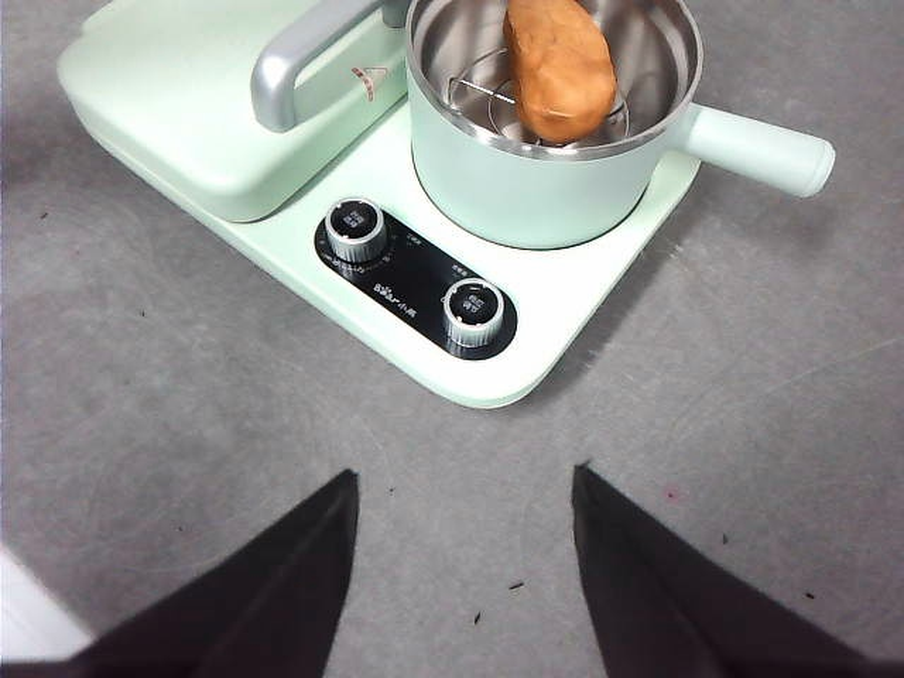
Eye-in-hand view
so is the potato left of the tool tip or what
no

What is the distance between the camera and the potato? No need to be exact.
approximately 335 mm

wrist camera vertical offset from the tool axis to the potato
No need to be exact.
up: 84 mm

